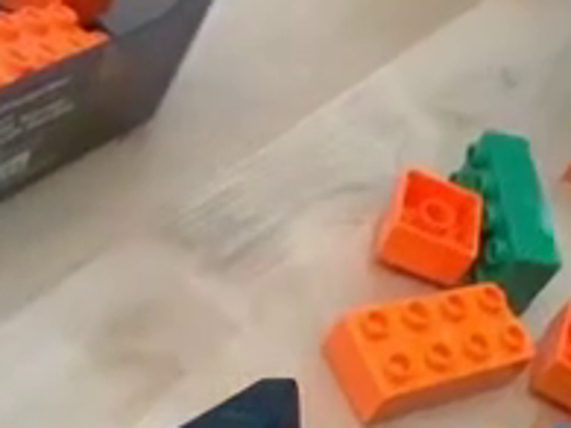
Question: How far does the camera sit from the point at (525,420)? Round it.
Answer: 13 inches

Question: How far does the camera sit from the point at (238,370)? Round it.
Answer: 12 inches

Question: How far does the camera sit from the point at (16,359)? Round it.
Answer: 11 inches

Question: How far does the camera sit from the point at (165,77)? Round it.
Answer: 13 inches

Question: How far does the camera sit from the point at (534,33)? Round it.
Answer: 19 inches

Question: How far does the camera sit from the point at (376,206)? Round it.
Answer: 14 inches

